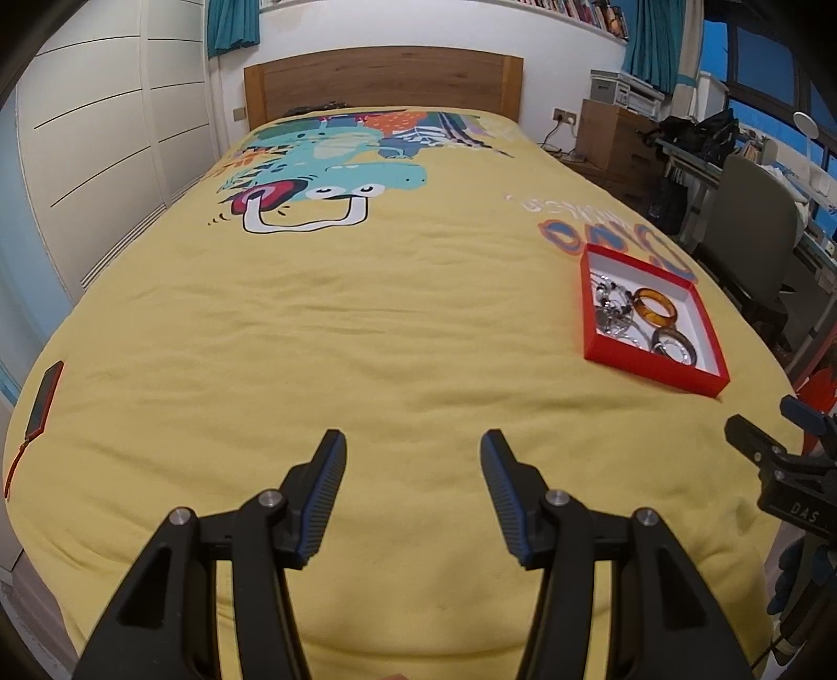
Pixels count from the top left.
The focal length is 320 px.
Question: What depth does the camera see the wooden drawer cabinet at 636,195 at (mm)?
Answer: 1454 millimeters.

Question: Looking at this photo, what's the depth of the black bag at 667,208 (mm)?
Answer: 1254 millimeters.

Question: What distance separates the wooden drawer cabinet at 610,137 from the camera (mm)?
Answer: 1250 millimeters.

